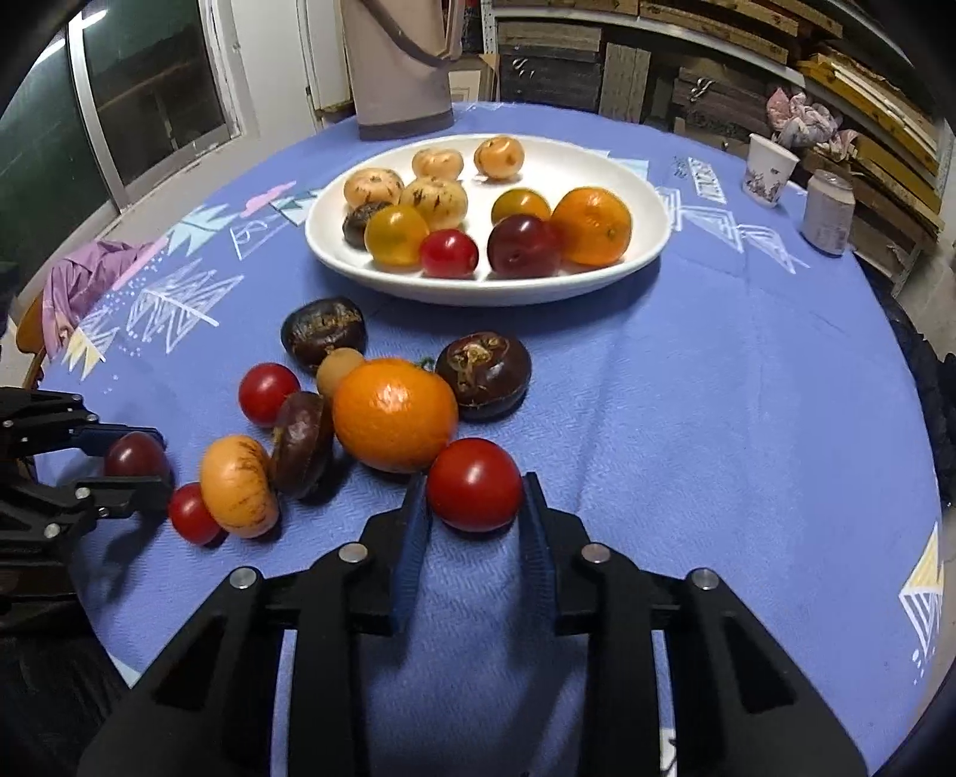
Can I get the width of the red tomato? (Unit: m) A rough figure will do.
0.03 meters.
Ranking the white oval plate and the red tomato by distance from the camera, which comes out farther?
The white oval plate.
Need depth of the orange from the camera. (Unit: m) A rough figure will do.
0.12 meters.
